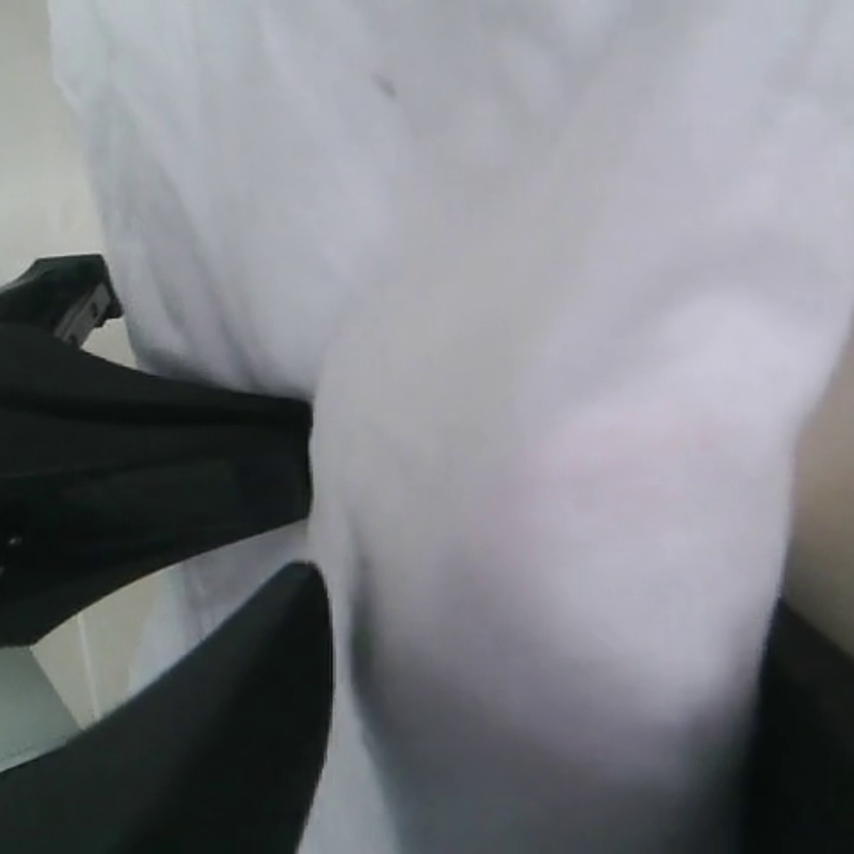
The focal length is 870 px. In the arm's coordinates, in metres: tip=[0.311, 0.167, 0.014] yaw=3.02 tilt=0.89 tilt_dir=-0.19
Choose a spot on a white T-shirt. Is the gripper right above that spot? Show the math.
White T-shirt: at (557, 356)
Going straight down, the gripper lands at: (514, 623)
Gap right in the picture ≈ 0.010 m
Gap up in the picture ≈ 0.042 m
Picture right, in the arm's axes = (cos(yaw), sin(yaw)) = (cos(3.02), sin(3.02)) = (-0.993, 0.121)
Picture up, in the arm's axes = (-sin(yaw), cos(yaw)) = (-0.121, -0.993)
Move = gap right · picture right + gap up · picture up = 0.010 · (-0.993, 0.121) + 0.042 · (-0.121, -0.993) = (-0.015, -0.040) m
Goal = tip + move = (0.311, 0.167) + (-0.015, -0.040) = (0.296, 0.127) m
Length of the move = √((-0.015)² + (-0.040)²) = 0.043 m
Lined up (within 0.02 m)? 0.043 ≥ 0.02, so no
